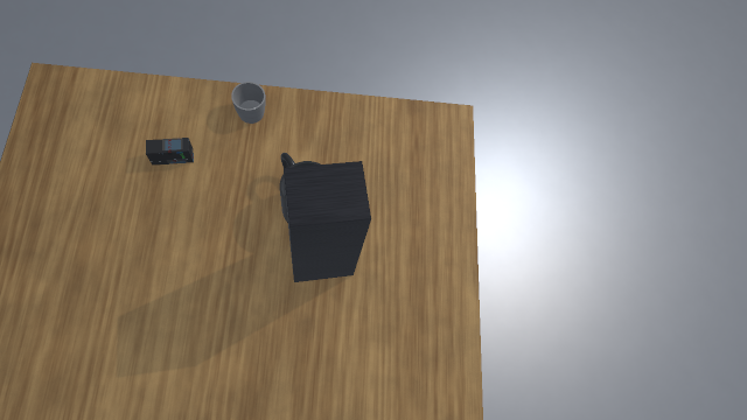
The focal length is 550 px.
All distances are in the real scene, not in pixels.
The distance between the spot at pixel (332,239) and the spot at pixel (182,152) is 12.5 in.
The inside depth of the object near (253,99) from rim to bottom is 1.7 in.
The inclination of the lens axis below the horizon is 68°.
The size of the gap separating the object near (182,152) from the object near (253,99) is 3.3 in.
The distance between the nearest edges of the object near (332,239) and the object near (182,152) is 7.5 in.
